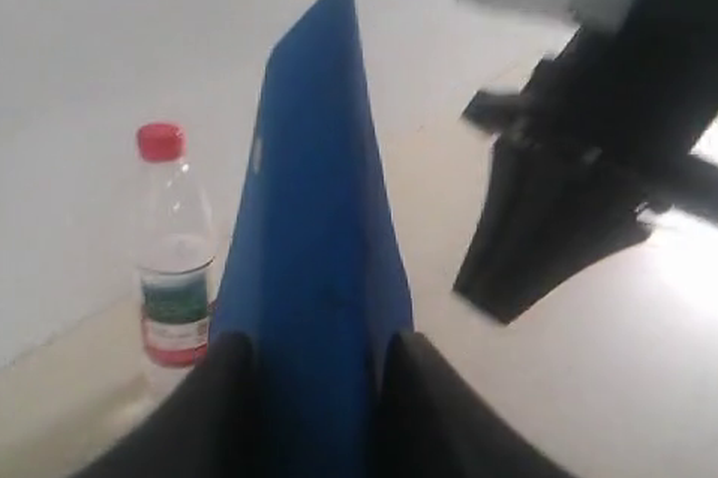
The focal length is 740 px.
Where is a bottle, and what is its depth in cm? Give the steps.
Location: (174, 249)
Endpoints: (135, 258), (213, 258)
Size in the image = 213 − 135 = 78 px
Physical size ≈ 5.5 cm
Distance = focal length × physical size / size in the image = 740 × 5.5 / 78 = 52.2 cm
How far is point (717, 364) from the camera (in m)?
0.64
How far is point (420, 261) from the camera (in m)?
0.78
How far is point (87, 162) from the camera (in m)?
0.60
